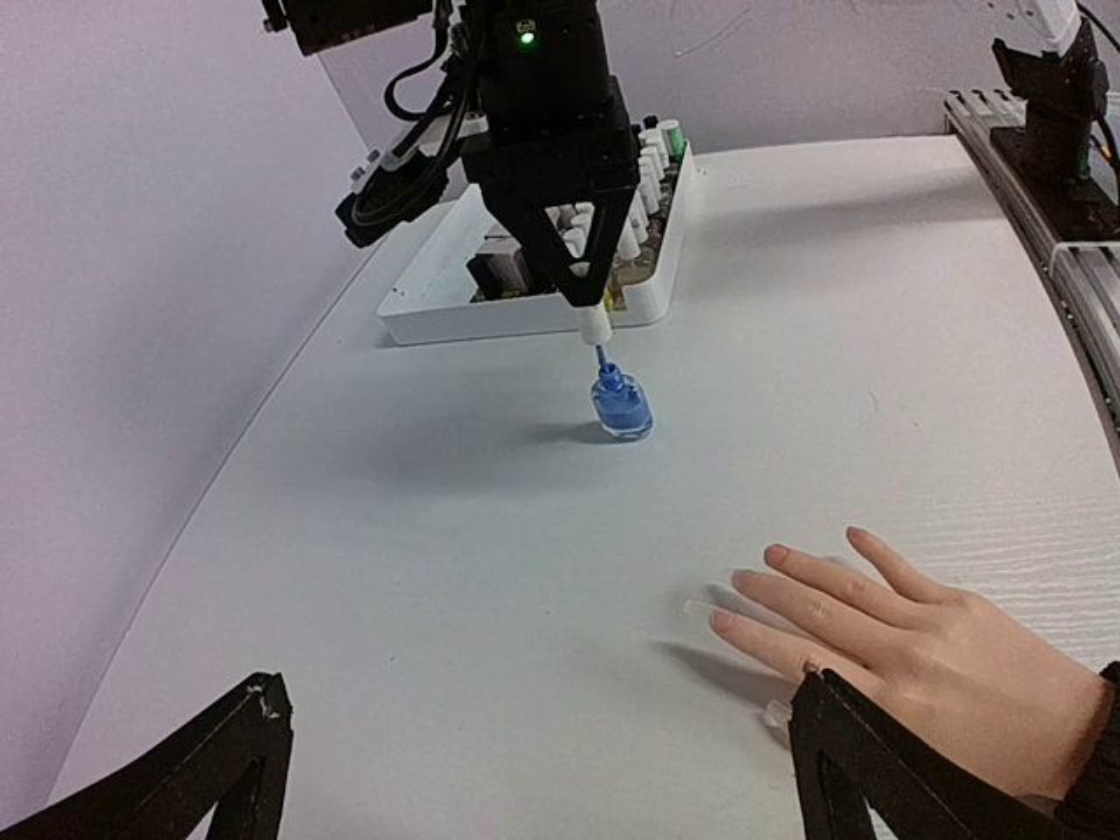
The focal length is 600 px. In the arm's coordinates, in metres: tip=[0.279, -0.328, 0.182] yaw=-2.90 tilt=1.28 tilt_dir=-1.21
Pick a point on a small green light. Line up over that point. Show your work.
Small green light: at (525, 37)
Going straight down, the gripper lands at: (693, 821)
Gap right in the image ≈ 0.018 m (measured in the arm's xy plane; from this camera angle, the point appears left of the landing spot)
Gap up in the image ≈ 0.205 m
Image right, in the arm's axes = (cos(yaw), sin(yaw)) = (cos(-2.90), sin(-2.90)) = (-0.971, -0.239)
Image up, in the arm's axes = (-sin(yaw), cos(yaw)) = (0.239, -0.971)
Move = gap right * image right + gap up * image up = 0.018 * (-0.971, -0.239) + 0.205 * (0.239, -0.971) = (0.032, -0.203) m
New position = tip + move = (0.279, -0.328) + (0.032, -0.203) = (0.311, -0.531) m
Distance to move = sqrt(0.032^2 + (-0.203)^2) = 0.206 m
Lined up before moving (within 0.02 m)? 0.206 >= 0.02, so no
